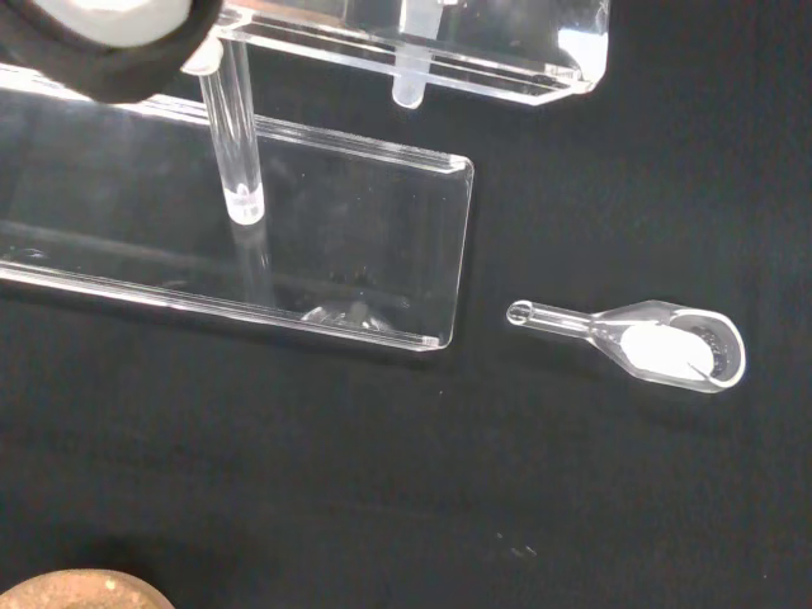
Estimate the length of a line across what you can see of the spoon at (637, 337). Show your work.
True span ~ 10.8 cm
Edges: (506, 311), (745, 359)
Span in pixels = sqrt((745 - 506)**2 + (359 - 311)**2) = 244 px
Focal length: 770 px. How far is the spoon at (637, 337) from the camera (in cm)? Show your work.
Distance = focal length * true span / span in pixels = 770 * 10.8 / 244 = 34.1 cm
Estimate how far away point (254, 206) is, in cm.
33.3
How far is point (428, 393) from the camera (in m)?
0.336
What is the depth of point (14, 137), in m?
0.347
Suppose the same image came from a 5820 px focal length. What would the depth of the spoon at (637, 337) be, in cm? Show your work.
Distance = focal length * true span / span in pixels = 5820 * 10.8 / 244 = 257.6 cm
